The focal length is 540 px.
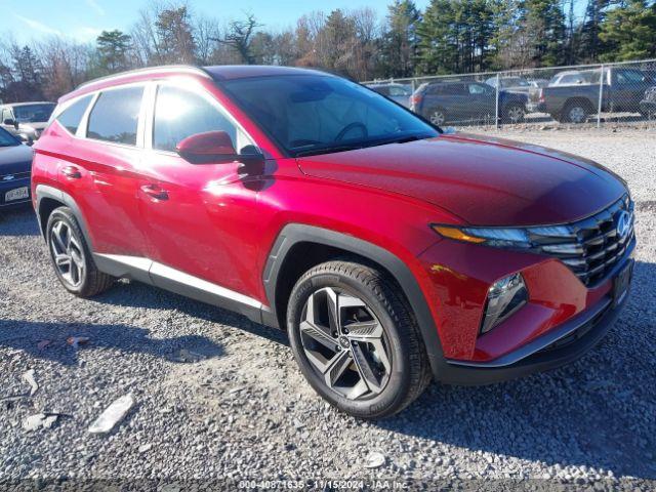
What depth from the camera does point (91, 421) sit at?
114 inches

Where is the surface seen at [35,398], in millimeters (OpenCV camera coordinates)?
(-1705, 887, 3141)

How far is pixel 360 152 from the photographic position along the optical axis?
2975 millimetres

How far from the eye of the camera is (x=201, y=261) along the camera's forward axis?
3287 mm

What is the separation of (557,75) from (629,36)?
98.8 ft

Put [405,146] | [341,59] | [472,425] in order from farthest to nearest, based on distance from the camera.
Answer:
1. [341,59]
2. [405,146]
3. [472,425]

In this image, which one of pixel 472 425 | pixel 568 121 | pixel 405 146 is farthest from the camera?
pixel 568 121

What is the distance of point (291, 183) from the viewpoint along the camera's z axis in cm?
274

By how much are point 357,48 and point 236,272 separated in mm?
51673

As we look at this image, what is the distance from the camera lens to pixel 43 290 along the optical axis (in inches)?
196

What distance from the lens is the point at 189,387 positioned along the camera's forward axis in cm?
314

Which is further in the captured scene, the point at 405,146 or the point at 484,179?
the point at 405,146

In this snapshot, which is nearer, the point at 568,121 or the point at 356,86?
the point at 356,86

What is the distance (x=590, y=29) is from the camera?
151 ft

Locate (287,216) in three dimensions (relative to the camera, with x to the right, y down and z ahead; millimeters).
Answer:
(-203, -147, 2707)

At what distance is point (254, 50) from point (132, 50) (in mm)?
13835

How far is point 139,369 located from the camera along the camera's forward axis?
3385mm

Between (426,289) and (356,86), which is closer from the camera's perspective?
(426,289)

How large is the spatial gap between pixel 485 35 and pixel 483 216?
56.1 metres

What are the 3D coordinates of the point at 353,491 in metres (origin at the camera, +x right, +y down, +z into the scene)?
(0.11, 1.04, 2.29)

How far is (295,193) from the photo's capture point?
2.70 metres

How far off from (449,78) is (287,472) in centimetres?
1916

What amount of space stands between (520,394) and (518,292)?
2.99ft
